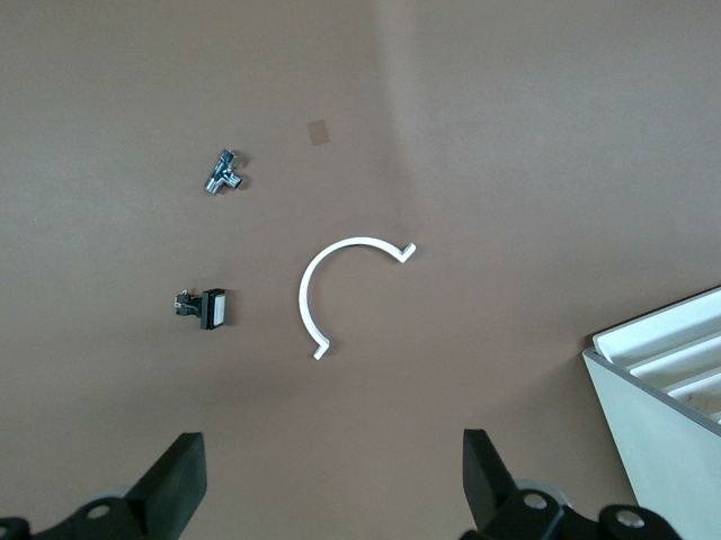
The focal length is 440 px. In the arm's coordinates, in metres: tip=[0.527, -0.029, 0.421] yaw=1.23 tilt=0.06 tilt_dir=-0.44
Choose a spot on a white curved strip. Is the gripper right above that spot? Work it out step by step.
White curved strip: at (362, 241)
Where the gripper would land: (358, 274)
Gap right in the picture ≈ 0.005 m
Gap up in the picture ≈ 0.044 m
Picture right, in the arm's axes = (cos(yaw), sin(yaw)) = (cos(1.23), sin(1.23)) = (0.334, 0.942)
Picture up, in the arm's axes = (-sin(yaw), cos(yaw)) = (-0.942, 0.334)
Move = gap right * picture right + gap up * picture up = 0.005 * (0.334, 0.942) + 0.044 * (-0.942, 0.334) = (-0.040, 0.019) m
Goal = tip + move = (0.527, -0.029) + (-0.040, 0.019) = (0.487, -0.010) m
Length of the move = sqrt((-0.040)^2 + 0.019^2) = 0.044 m
Lined up (within 0.02 m)? 0.044 >= 0.02, so no
